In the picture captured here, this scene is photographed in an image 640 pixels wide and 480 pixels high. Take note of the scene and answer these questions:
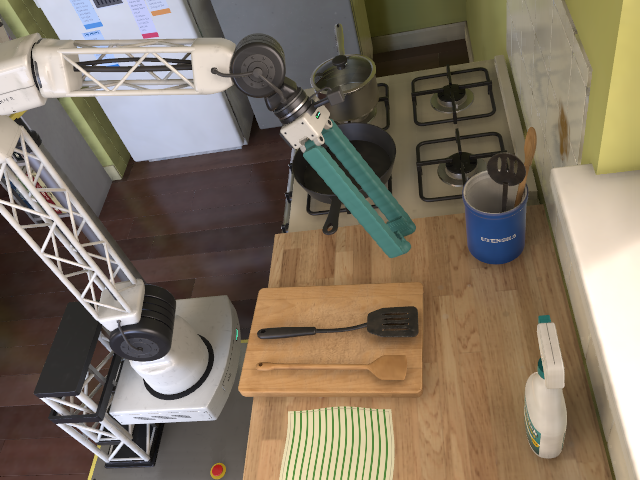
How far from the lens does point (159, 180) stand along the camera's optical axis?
3.188 metres

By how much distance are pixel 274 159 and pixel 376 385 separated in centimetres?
209.1

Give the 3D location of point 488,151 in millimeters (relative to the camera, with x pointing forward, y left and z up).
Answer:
(1525, -421, 221)

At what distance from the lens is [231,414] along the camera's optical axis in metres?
1.900

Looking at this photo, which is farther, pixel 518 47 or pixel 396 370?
pixel 518 47

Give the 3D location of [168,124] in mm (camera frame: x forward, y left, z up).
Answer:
(3015, 748, 570)

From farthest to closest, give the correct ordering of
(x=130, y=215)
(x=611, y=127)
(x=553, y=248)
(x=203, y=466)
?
1. (x=130, y=215)
2. (x=203, y=466)
3. (x=553, y=248)
4. (x=611, y=127)

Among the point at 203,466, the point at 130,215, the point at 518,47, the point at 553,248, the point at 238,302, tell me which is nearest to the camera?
the point at 553,248

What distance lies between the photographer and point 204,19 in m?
2.743

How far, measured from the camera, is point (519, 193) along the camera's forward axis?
118.7 centimetres

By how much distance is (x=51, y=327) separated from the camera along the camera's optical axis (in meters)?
2.693

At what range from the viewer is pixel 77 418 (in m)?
1.616

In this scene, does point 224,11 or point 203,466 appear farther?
point 224,11

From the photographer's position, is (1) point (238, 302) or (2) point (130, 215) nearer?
(1) point (238, 302)

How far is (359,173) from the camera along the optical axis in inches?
44.56

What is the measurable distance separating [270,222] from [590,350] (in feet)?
6.260

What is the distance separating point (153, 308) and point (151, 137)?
70.66 inches

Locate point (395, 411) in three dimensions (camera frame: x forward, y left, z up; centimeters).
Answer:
(111.9, -13.8, -31.4)

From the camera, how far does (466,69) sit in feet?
5.674

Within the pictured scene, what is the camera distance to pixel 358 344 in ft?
3.944

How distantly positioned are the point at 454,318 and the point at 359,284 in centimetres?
21.0

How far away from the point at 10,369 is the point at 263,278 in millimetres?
1140

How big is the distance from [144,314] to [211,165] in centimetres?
180.0
